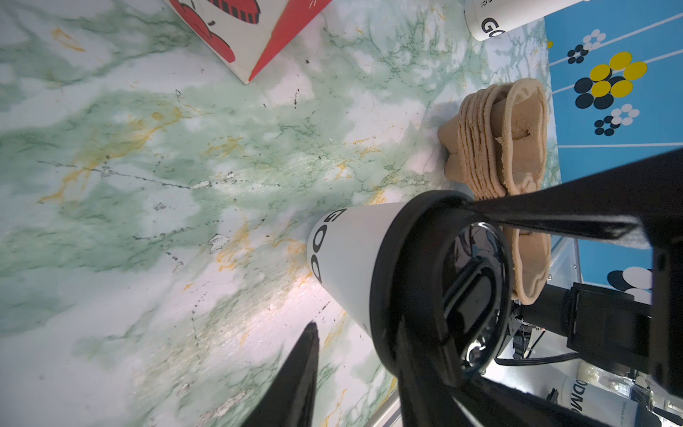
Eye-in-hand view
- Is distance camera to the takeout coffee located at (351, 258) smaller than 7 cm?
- No.
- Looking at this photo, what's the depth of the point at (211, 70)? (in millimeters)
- Around 154 mm.
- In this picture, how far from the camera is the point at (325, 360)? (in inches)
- Around 7.9 in.
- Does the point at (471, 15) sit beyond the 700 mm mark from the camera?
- No.
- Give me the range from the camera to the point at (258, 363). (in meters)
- Around 0.171 m.
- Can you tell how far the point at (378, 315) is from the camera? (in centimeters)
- Around 9.5 cm.
